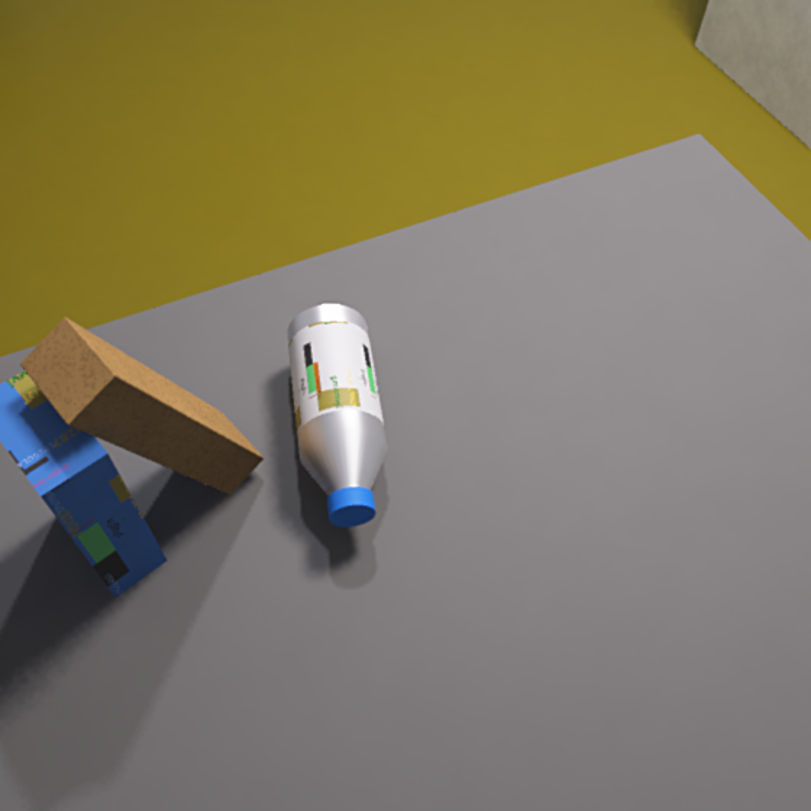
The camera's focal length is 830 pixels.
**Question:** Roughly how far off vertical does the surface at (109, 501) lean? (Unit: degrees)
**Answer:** 0

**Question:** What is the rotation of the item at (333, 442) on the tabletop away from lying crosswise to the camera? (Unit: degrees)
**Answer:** 81

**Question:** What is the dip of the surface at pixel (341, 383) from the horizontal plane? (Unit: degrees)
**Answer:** 8

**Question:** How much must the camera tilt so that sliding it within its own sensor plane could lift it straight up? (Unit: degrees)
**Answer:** 56

